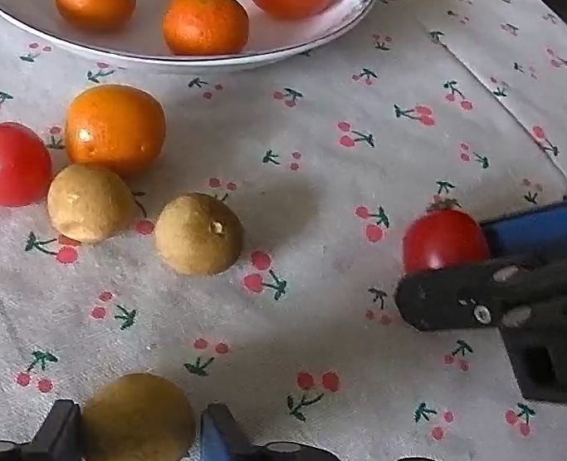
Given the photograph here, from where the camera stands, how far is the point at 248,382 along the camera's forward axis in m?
0.178

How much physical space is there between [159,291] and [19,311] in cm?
4.4

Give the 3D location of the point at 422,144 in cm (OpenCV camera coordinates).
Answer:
(5.8, -3.6, 25.3)

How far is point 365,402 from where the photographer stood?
0.183 m

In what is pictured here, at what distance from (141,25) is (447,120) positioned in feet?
0.452

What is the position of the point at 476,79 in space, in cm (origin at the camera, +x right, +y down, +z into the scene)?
(9.7, -7.4, 29.0)

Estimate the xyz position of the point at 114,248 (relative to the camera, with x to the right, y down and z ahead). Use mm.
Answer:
(-54, 6, 195)

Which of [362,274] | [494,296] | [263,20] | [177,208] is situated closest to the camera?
[494,296]

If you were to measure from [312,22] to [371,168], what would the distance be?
73 mm

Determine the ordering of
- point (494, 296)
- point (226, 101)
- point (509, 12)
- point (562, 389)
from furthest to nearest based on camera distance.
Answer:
1. point (509, 12)
2. point (226, 101)
3. point (494, 296)
4. point (562, 389)

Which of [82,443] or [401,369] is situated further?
[401,369]

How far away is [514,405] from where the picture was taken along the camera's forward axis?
0.194 metres

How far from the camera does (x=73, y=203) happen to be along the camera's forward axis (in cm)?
17.7

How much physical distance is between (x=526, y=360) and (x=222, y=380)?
90 millimetres

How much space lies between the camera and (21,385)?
161 millimetres

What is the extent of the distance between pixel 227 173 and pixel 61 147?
0.062 metres

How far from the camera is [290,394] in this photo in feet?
0.588

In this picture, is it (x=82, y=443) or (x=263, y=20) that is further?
(x=263, y=20)

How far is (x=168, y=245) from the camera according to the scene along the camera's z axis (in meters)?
0.182

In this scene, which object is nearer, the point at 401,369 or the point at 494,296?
the point at 494,296

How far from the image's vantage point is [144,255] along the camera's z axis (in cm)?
19.5

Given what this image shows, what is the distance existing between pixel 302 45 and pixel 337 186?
0.053m

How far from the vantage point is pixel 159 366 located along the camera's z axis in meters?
0.175
